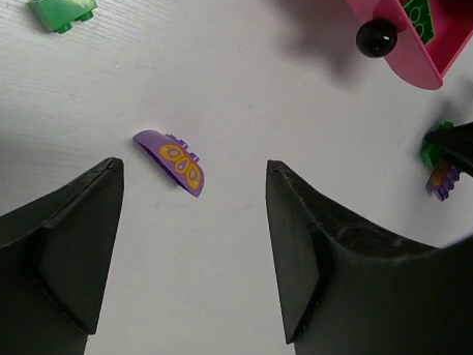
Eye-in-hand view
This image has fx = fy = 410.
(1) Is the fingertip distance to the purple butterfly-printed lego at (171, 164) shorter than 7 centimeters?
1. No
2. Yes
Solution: 1
